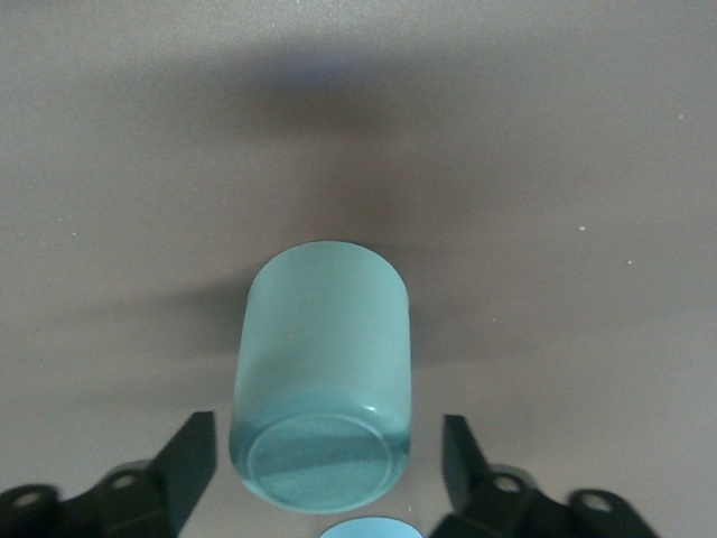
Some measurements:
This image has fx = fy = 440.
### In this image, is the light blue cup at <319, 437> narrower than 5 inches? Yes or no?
Yes.

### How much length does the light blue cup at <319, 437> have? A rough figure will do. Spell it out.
Four inches.

